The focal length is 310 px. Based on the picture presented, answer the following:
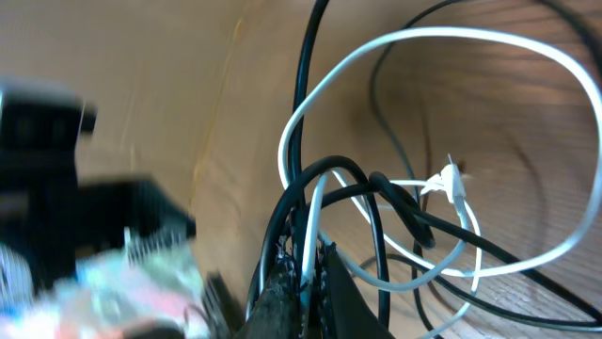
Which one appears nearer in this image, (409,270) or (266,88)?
(409,270)

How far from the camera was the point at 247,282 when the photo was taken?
20.22 inches

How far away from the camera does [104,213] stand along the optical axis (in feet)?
0.740

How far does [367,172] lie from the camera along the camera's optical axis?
13.01 inches

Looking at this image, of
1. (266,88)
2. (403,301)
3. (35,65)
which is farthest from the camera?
(35,65)

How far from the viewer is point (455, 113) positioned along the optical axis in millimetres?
257

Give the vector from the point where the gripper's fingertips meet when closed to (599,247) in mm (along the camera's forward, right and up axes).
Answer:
(73, 168, -9)

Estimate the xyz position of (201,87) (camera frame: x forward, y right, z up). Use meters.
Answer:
(0.877, -0.278, 0.233)

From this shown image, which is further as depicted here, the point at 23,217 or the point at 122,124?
the point at 122,124

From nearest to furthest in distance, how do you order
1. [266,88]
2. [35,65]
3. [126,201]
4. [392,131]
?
[126,201]
[392,131]
[266,88]
[35,65]

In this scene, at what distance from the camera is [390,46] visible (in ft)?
1.116

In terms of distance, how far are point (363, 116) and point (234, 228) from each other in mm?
372

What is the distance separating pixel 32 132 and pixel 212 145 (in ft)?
2.226

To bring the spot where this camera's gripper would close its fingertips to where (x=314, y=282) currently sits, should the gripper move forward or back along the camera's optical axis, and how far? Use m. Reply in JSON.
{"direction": "back", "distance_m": 0.019}

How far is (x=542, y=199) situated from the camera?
194mm

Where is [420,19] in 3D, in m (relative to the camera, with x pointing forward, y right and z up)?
(0.312, 0.126, 0.153)

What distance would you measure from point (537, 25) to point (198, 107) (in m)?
0.815

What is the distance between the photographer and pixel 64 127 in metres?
0.201

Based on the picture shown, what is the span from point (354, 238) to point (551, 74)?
0.216m

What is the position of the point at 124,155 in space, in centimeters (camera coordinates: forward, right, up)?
(82.4, -47.1, 3.3)

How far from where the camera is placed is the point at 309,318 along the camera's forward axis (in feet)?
0.205

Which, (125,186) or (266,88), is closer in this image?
(125,186)

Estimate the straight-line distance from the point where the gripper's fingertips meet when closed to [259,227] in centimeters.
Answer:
43.4

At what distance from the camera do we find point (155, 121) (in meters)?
0.839

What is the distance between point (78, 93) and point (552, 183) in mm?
910

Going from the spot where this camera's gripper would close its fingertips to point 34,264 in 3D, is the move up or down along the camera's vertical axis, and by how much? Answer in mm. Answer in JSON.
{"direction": "down", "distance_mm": 28}

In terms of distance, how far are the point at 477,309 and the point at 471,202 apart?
7.5 cm
